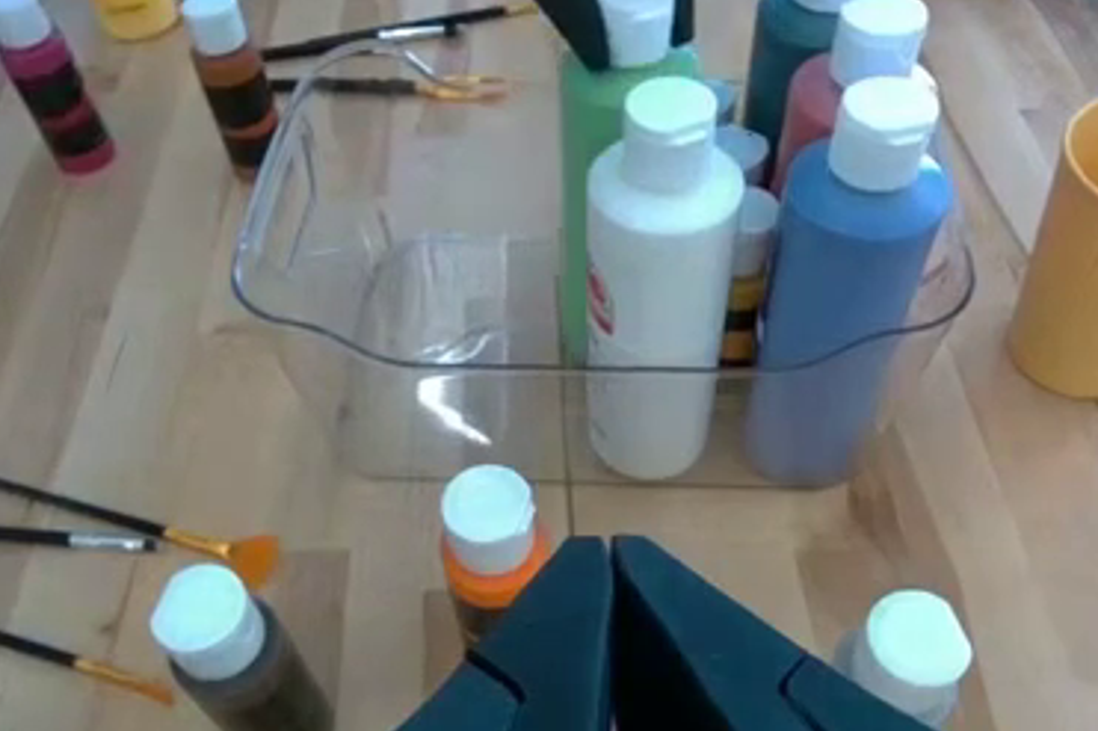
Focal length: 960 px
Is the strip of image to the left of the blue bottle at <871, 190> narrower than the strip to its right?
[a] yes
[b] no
[b]
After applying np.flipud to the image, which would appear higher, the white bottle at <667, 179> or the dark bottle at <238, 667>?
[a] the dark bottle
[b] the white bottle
[a]
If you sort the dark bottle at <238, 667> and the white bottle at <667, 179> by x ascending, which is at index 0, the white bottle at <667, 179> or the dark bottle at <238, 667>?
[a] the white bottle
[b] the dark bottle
[b]
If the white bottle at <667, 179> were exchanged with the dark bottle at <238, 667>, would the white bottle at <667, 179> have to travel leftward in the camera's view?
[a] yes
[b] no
[a]
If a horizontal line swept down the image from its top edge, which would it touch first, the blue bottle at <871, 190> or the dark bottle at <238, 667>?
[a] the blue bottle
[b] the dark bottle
[a]
